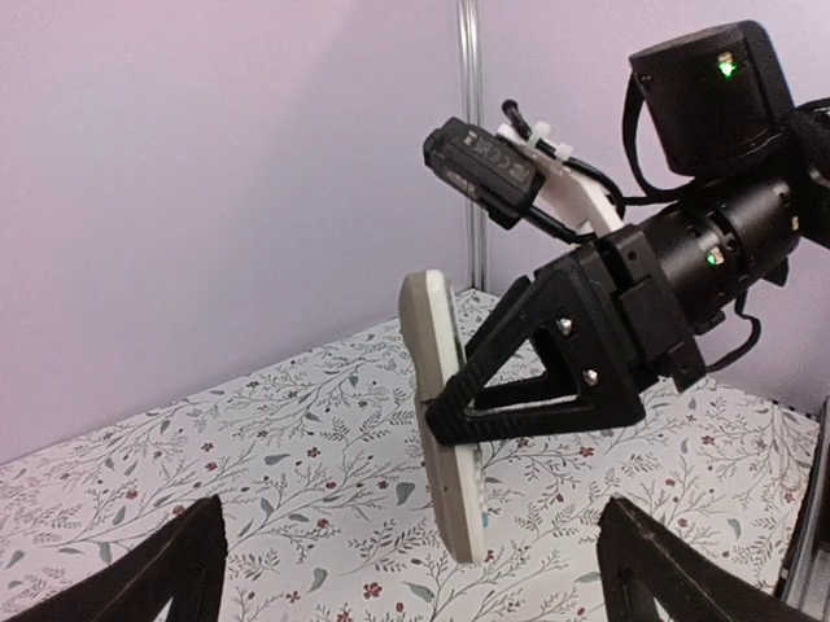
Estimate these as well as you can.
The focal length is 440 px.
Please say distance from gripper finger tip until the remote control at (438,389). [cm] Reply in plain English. The gap between the jaw tips and the remote control at (438,389) is about 8.9 cm.
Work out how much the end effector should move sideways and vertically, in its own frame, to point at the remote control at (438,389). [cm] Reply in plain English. Aligning the claw with the remote control at (438,389) in the end effector's frame takes 1.1 cm right and 2.2 cm down.
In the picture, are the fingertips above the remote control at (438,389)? No.
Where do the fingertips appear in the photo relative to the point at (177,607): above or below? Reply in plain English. In the photo, the fingertips are above the point at (177,607).
